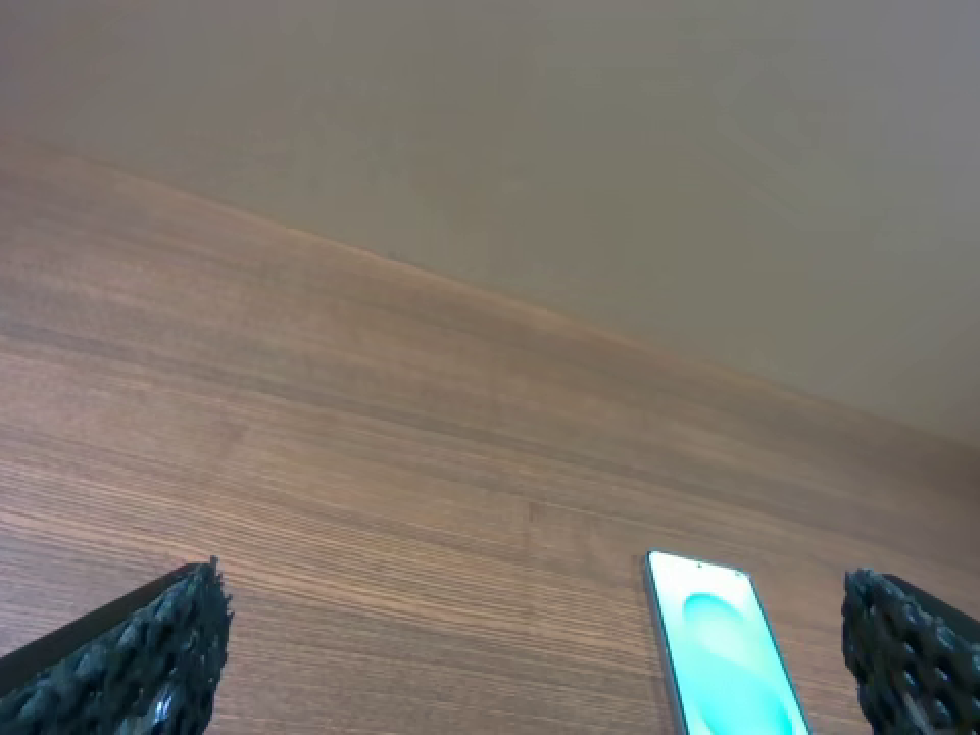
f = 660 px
Only counting the approach direction, the phone at (731, 684) is forward of the fingertip plane by 152mm.
The TCP must translate sideways to align with the phone at (731, 684), by 91mm to the right.
The up/down offset of the phone at (731, 684) from the tool axis, in the tool frame, is 210mm down.
